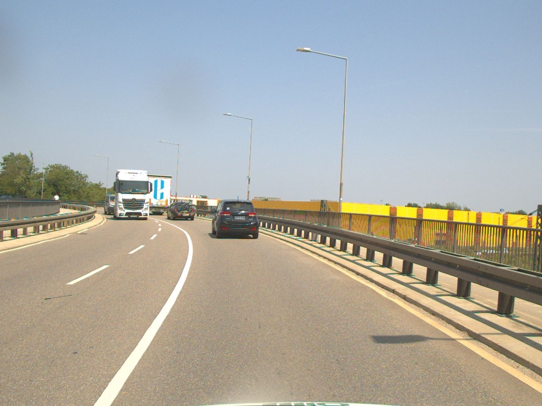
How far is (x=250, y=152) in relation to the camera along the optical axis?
48.0 metres

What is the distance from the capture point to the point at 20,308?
759cm

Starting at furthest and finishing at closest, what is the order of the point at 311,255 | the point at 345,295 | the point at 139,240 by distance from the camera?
the point at 139,240 → the point at 311,255 → the point at 345,295

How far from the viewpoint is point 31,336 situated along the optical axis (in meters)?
6.12

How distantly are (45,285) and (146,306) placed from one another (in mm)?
2779

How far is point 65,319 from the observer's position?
6901mm

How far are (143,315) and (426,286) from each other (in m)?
4.91

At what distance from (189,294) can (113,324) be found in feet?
7.35

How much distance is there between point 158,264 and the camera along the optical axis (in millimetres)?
12943

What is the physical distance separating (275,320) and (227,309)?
3.28 ft

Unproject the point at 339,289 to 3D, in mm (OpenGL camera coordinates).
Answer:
(1210, -1459, -9702)

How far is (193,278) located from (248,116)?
3813cm

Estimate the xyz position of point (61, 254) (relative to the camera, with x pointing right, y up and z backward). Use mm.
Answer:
(-5660, -1332, -14811)

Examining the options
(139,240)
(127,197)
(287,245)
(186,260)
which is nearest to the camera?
(186,260)

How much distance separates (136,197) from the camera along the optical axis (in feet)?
142

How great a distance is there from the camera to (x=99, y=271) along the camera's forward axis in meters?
11.6

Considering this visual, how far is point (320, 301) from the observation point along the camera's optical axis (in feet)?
27.6

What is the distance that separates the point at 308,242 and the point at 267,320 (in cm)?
1201

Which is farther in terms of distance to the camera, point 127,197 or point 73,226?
point 127,197

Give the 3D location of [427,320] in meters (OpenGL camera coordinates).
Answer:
(2.06, -1.47, -7.19)

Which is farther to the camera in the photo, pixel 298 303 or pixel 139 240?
pixel 139 240

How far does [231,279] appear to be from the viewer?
10627 mm
